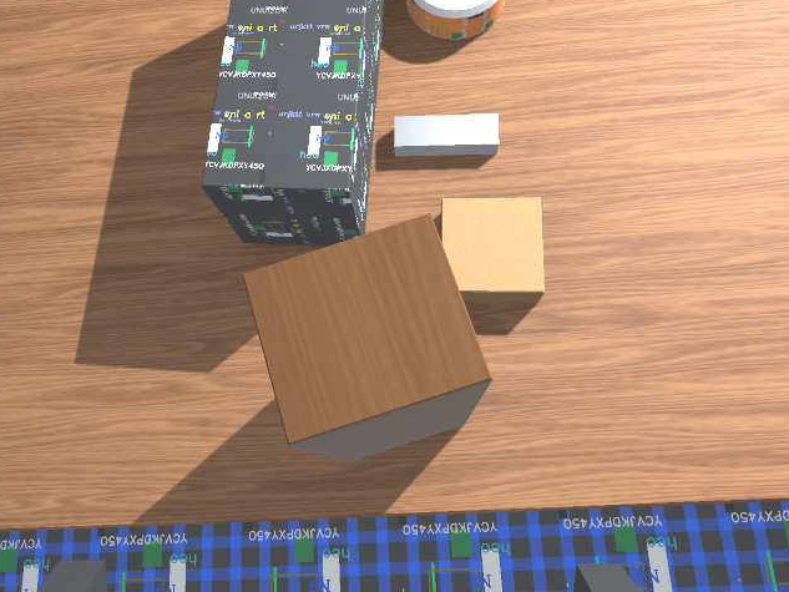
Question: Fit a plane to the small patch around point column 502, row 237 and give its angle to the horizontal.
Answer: Around 0°.

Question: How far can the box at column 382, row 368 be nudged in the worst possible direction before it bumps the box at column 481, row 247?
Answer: Around 20 millimeters.

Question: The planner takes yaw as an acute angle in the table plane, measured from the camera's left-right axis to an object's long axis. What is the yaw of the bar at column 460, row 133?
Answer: Around 1°.

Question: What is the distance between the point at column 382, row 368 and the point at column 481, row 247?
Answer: Around 231 millimeters.

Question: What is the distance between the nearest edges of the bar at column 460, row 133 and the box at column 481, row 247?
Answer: Around 50 millimeters.

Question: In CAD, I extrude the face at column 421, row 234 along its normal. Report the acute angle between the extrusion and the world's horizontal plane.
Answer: Around 90°.

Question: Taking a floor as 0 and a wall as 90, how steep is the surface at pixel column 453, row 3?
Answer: Around 0°.

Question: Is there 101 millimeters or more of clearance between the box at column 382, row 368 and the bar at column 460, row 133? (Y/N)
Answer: Y.

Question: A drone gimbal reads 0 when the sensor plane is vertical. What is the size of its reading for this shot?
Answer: Around 74°.

